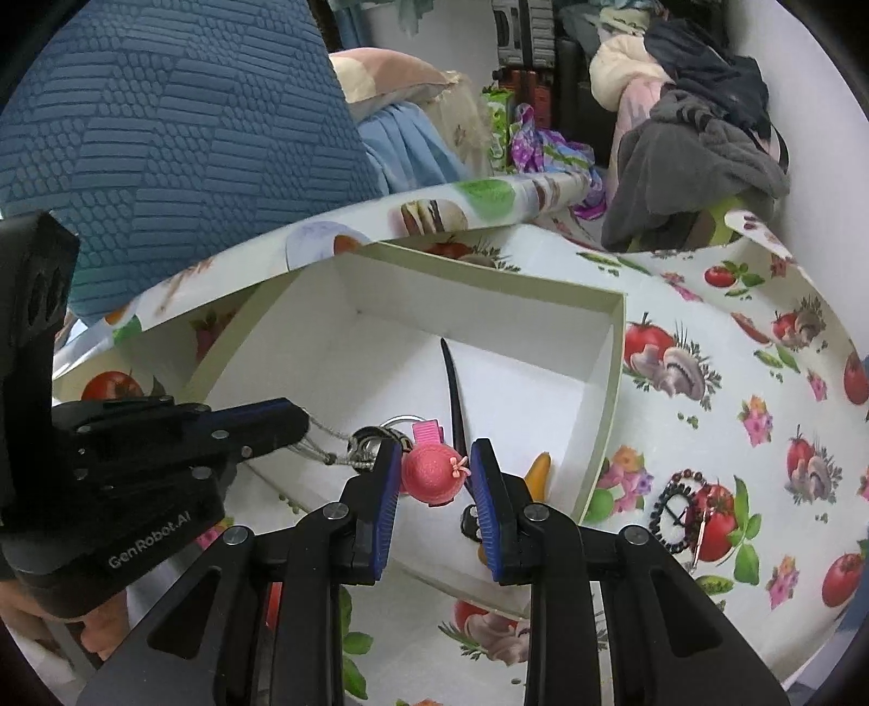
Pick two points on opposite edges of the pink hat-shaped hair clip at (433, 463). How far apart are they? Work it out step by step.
Real span ≈ 2.3 cm
Edge pixels: (411, 450), (464, 481)
Span in the image = √((464 − 411)² + (481 − 450)²) = 61 px
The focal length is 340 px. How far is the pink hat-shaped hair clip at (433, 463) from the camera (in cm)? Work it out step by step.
Distance = focal length × real span / span in the image = 340 × 2.3 / 61 = 12.8 cm
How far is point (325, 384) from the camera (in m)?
0.30
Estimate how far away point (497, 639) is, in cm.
16.7
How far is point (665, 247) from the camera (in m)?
0.61
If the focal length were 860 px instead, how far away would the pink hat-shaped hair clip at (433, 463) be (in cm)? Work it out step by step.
Distance = focal length × real span / span in the image = 860 × 2.3 / 61 = 32.4 cm
